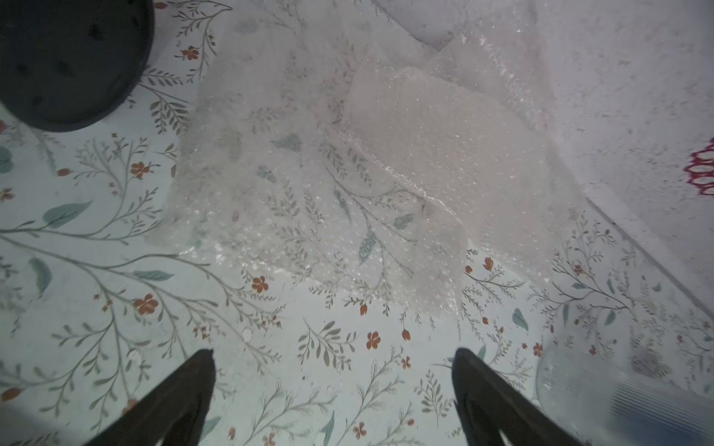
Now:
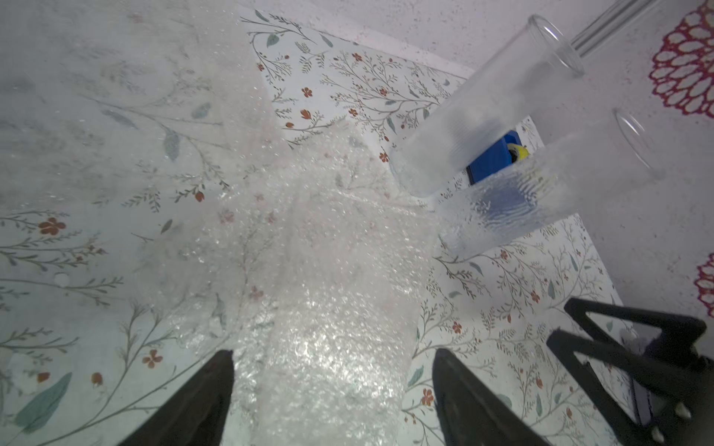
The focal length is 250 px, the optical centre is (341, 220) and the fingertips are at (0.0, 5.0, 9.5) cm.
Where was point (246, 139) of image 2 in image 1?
[429, 268]
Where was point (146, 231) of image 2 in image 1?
[313, 323]
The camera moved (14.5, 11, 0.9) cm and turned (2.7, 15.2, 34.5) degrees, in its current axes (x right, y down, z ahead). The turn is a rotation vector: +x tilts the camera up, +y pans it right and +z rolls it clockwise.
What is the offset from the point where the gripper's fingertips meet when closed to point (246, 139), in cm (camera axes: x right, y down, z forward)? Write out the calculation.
In image 1: (429, 268)
Lens distortion: small
Corrected for the turn = (429, 268) rotated by (-2.7, -15.2, -34.5) degrees = (377, 240)
Parallax in x = 377 - 246 = 131 px
Pixels from centre = 377 - 341 = 36 px
Depth = (focal length * move right - pixels from centre * move ahead) / parallax = (250 * 14.5 - 36 * 0.9) / 131 = (3625 - 32.4) / 131 = 3592.6 / 131 = 27.4 cm
Right of the camera: about -10.4 cm
Down from the camera: about -8.4 cm
From the fingertips = (right, down, depth) - fingertips = (-10.4, -8.4, 27.4) - (0.0, 5.0, 9.5) = (-10.4, -13.4, 17.9) cm
Is that point where the fingertips would close? no
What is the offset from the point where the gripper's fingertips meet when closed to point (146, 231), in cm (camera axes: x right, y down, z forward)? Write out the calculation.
In image 1: (313, 323)
Lens distortion: small
Corrected for the turn = (313, 323) rotated by (-2.7, -15.2, -34.5) degrees = (318, 358)
Parallax in x = 318 - 146 = 172 px
Pixels from centre = 318 - 341 = -23 px
Depth = (focal length * move right - pixels from centre * move ahead) / parallax = (250 * 14.5 - (-23) * 0.9) / 172 = (3625 - (-20.7)) / 172 = 3645.7 / 172 = 21.2 cm
Right of the camera = (x - centre x) * depth / focal length = (146 - 341) * 21.2 / 250 = -16.5 cm
Down from the camera = (y - centre y) * depth / focal length = (231 - 220) * 21.2 / 250 = 0.9 cm
From the fingertips = (right, down, depth) - fingertips = (-16.5, 0.9, 21.2) - (0.0, 5.0, 9.5) = (-16.5, -4.1, 11.7) cm
Is that point where the fingertips would close? no
